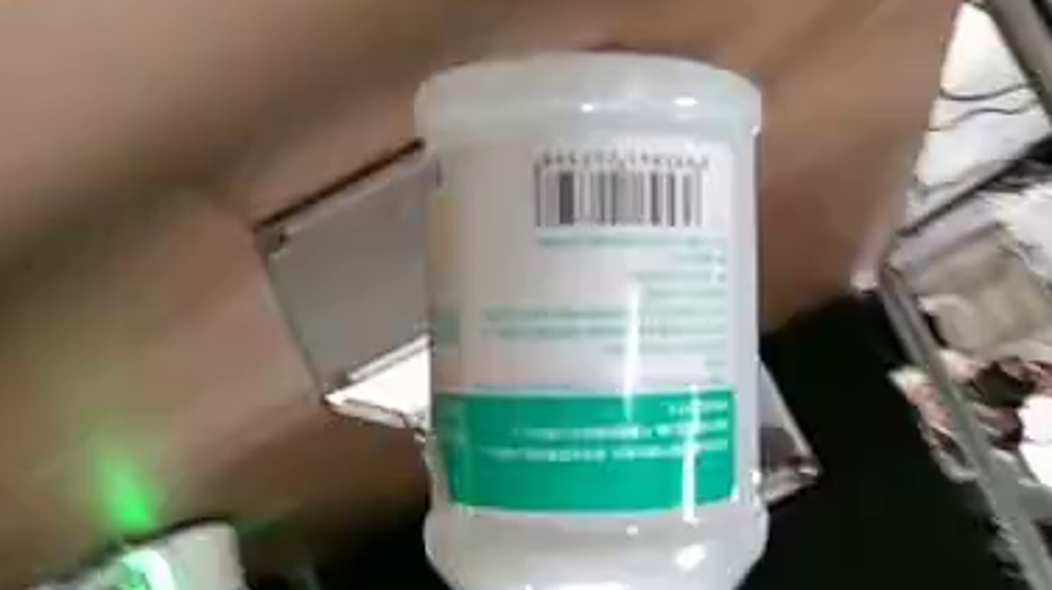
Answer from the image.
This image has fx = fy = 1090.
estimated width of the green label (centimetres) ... 1.3
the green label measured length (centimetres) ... 3.6
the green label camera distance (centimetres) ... 12.5
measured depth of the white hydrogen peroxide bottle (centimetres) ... 12.5
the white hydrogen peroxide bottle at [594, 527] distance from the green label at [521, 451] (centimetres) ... 1.2
